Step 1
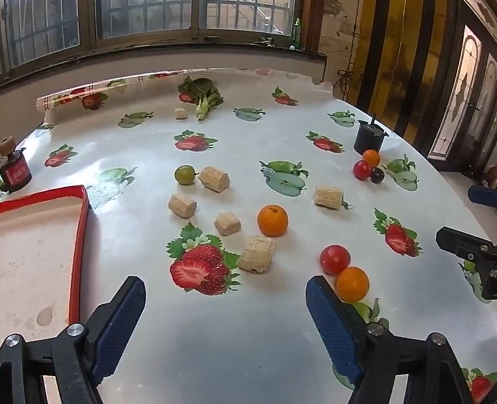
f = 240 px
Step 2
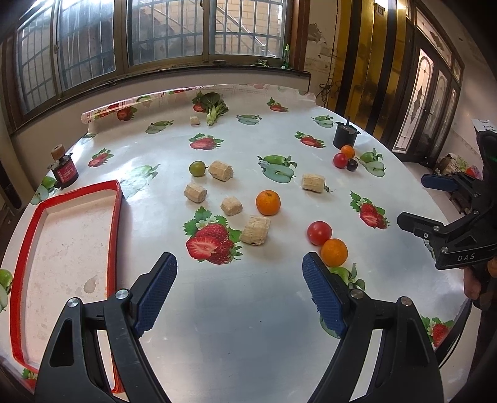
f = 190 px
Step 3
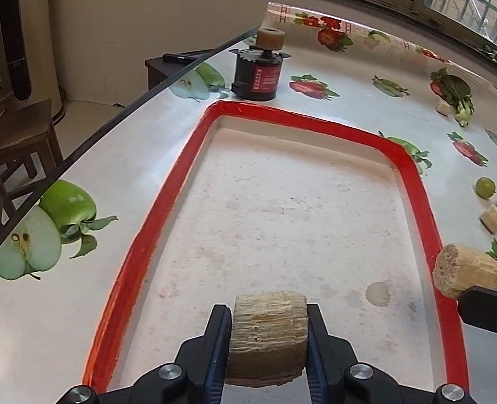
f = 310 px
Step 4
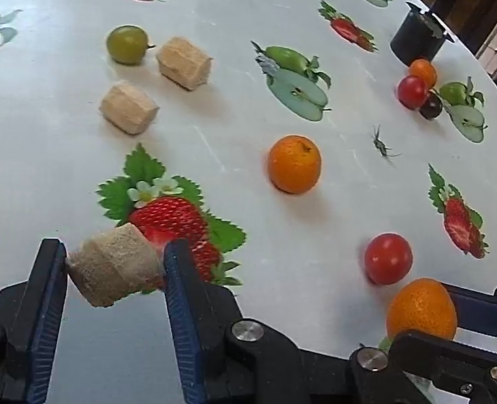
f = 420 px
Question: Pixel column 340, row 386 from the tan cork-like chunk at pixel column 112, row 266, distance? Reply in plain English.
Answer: The distance is about 6.8 cm.

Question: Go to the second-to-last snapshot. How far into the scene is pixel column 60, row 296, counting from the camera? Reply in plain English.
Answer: It's about 16.0 cm away.

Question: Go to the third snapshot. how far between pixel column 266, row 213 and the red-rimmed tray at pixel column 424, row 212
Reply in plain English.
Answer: It's about 13.6 cm.

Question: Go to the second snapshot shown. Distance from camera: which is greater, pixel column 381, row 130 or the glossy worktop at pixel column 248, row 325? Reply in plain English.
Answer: Pixel column 381, row 130 is the more distant one.

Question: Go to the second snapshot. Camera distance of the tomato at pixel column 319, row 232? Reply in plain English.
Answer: Estimated at 21.6 cm.

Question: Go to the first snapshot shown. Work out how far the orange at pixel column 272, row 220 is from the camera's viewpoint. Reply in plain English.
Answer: Depth: 25.8 cm.

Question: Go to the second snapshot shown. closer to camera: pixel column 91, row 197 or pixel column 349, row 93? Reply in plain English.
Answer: Pixel column 91, row 197, it seems.

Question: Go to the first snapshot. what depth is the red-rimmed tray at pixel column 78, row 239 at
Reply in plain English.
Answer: About 19.9 cm from the camera.

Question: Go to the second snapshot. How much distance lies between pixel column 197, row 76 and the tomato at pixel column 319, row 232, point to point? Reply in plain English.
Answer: Somewhere around 129.4 cm.

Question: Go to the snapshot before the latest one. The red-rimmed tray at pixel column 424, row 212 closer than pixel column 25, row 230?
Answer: no

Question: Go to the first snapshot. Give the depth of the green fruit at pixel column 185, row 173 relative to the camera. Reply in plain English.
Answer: I'd say 31.0 cm.

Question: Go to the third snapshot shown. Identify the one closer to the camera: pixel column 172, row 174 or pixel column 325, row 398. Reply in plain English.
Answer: The nearer one is pixel column 325, row 398.

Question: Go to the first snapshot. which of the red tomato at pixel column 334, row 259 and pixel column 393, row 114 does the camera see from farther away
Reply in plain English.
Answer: My answer is pixel column 393, row 114.

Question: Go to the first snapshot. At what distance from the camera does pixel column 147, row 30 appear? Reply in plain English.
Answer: It's about 111.2 cm away.

